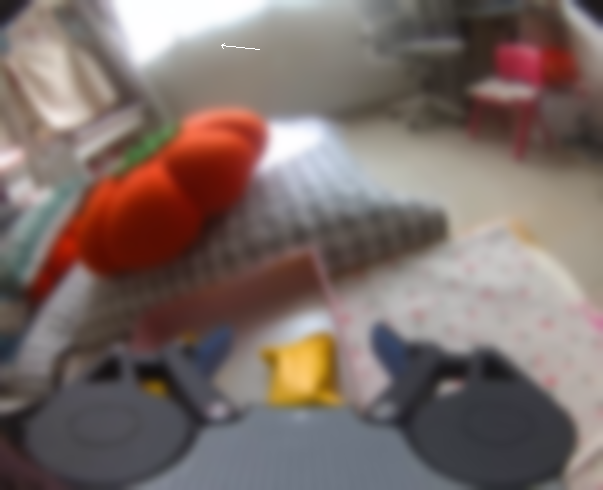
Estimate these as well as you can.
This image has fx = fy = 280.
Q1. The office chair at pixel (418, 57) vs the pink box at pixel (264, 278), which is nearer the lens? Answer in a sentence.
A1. The pink box is nearer.

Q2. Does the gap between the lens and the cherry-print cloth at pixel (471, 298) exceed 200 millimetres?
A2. Yes

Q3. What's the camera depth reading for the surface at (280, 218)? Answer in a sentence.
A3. The surface at (280, 218) sits about 345 millimetres away.

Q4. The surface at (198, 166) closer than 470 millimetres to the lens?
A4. Yes

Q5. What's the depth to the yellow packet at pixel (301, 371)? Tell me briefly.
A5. Somewhere near 201 millimetres.

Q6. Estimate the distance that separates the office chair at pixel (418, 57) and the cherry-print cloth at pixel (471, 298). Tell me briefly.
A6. approx 1452 millimetres

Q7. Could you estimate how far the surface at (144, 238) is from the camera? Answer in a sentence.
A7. Its depth is about 294 millimetres.

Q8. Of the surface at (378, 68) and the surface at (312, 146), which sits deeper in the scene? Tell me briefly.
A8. Farther: the surface at (378, 68)

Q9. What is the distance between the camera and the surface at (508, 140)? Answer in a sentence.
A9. The depth is 1031 millimetres.

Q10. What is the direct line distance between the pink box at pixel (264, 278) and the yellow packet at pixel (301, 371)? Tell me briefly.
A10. Looks like 147 millimetres.

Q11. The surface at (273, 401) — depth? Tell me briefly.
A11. 184 millimetres.

